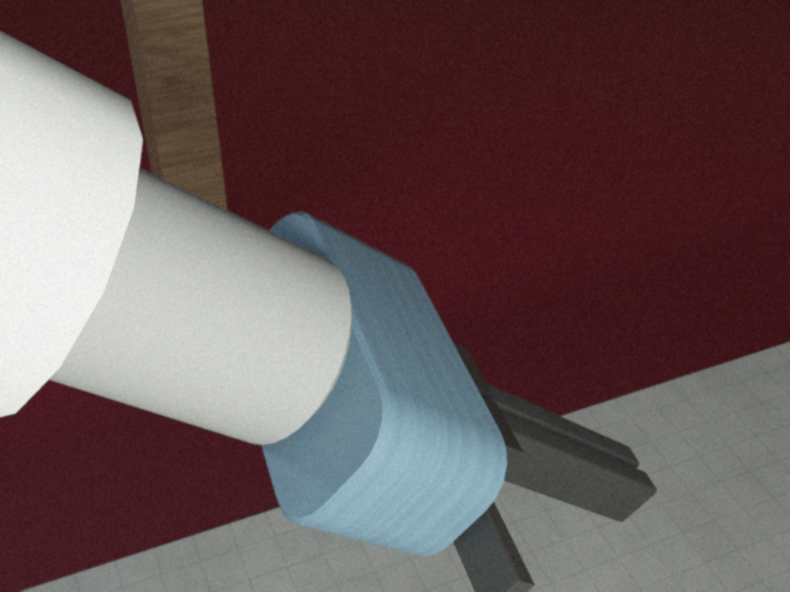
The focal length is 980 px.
camera distance: the spot at pixel (111, 92) less than the spot at pixel (695, 470)?
A: No
B: Yes
B
How far does the spot at pixel (513, 16) lie from the point of view of this shot?
A: 6.3 feet
B: 11.1 feet
B
Find the distance between the spot at pixel (722, 304) and the camera.
A: 12.8 feet
B: 7.4 feet
B
is the spot at pixel (255, 153) closer than 20 feet to the camera
A: Yes
B: No
A
Which is farther away in this picture, the spot at pixel (369, 307) or the spot at pixel (44, 392)?
A: the spot at pixel (44, 392)
B: the spot at pixel (369, 307)
A
